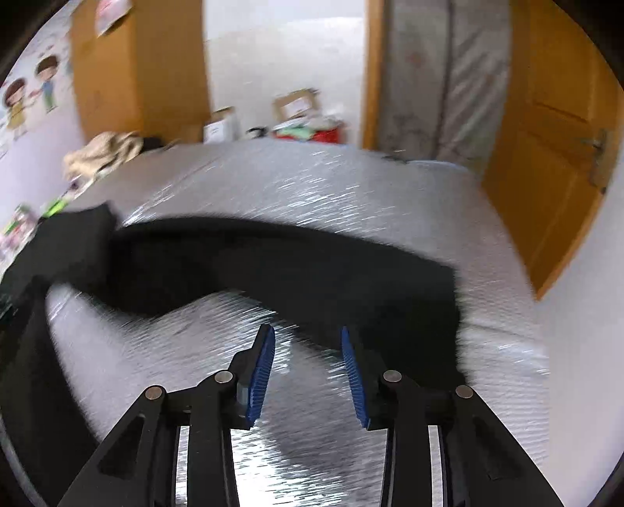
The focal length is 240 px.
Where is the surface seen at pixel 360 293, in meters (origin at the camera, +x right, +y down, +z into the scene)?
(0.042, 0.021, 0.195)

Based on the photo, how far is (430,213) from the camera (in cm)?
28.4

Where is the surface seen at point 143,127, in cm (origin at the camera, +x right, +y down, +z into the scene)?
(-79.9, -67.3, 80.0)

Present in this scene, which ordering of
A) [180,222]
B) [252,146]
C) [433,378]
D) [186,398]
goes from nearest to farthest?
1. [186,398]
2. [433,378]
3. [180,222]
4. [252,146]

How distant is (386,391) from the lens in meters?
0.071

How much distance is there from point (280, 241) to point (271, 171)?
7.15 inches

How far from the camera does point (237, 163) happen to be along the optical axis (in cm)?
39.4

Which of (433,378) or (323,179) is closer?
(433,378)

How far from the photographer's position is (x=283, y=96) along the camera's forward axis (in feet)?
3.495

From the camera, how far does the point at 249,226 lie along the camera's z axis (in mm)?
247

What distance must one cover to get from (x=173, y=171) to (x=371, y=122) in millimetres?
1027

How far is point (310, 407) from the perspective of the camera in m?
0.136

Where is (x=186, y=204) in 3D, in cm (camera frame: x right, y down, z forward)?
(-17.6, -9.0, 30.2)

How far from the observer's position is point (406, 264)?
0.218 m

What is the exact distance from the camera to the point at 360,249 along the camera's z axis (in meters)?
0.230

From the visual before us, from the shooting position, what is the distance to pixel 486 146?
1.036 m

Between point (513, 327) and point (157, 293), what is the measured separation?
0.342 metres

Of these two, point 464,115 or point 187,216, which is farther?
point 464,115

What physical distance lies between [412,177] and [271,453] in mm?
414

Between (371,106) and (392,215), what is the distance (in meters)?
1.036

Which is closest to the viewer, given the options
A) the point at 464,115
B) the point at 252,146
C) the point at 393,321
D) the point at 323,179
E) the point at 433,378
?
the point at 433,378

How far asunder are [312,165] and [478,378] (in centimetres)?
37.3

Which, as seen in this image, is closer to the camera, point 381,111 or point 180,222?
point 180,222
